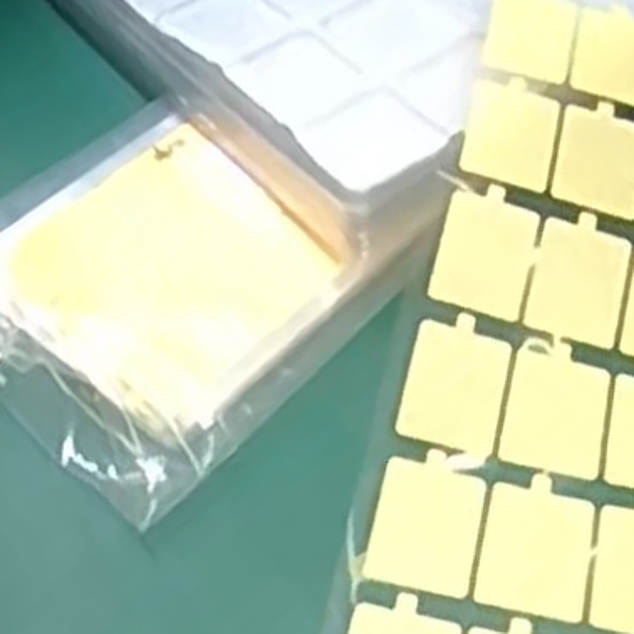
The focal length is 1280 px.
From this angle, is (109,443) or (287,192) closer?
(109,443)

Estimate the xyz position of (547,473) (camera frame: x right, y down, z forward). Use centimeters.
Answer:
(6.3, 4.2, 35.7)

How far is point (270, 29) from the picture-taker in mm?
444

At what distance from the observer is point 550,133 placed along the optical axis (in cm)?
39.7

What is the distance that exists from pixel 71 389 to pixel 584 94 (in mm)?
184

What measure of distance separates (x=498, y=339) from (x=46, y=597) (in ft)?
0.472

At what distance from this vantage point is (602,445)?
0.361m

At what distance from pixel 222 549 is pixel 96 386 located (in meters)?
0.064

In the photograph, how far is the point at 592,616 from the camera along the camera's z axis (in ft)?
1.086

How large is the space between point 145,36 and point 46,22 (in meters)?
0.053

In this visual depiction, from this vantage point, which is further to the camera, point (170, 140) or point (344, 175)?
point (170, 140)

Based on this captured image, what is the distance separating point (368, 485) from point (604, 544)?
0.208ft

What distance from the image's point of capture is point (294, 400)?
375 millimetres

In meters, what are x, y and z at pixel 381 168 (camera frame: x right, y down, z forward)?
(0.020, -0.045, 0.390)

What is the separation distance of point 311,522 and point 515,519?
0.179ft

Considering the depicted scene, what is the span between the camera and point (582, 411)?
0.366 meters

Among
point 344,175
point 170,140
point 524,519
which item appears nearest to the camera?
point 524,519

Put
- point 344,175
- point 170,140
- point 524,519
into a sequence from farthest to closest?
point 170,140
point 344,175
point 524,519

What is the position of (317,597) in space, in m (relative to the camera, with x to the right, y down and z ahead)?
(0.000, 0.071, 0.335)

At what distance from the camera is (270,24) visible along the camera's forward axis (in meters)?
0.446

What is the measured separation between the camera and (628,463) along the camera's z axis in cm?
35.8

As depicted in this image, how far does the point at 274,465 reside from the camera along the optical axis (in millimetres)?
359
